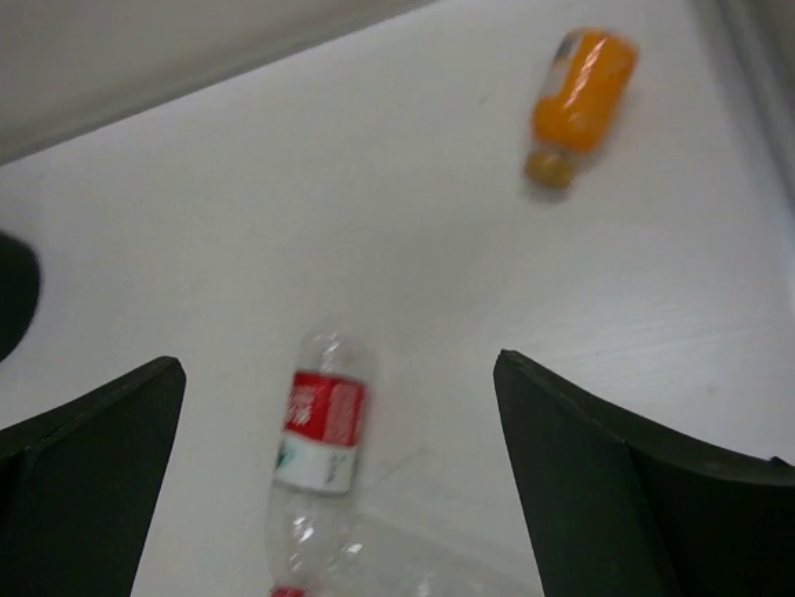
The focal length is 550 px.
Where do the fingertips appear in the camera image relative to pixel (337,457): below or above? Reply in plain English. The fingertips appear above pixel (337,457) in the camera image.
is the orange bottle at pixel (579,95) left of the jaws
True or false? False.
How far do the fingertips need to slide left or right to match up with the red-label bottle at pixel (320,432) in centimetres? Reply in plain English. I'd say 2.2 cm to the left.
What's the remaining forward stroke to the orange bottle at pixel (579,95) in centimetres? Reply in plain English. 30.6 cm.
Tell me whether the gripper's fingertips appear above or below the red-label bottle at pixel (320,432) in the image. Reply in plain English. The gripper's fingertips appear above the red-label bottle at pixel (320,432) in the image.
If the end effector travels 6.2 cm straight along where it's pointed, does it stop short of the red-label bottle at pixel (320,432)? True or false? True.
